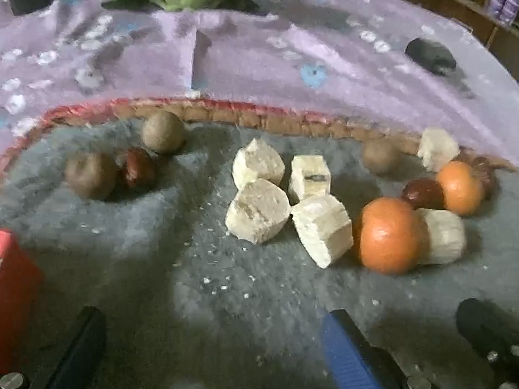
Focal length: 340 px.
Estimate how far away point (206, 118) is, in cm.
19.1
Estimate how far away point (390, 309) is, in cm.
13.8
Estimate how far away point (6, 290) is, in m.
0.111
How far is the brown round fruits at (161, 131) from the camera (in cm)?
17.7
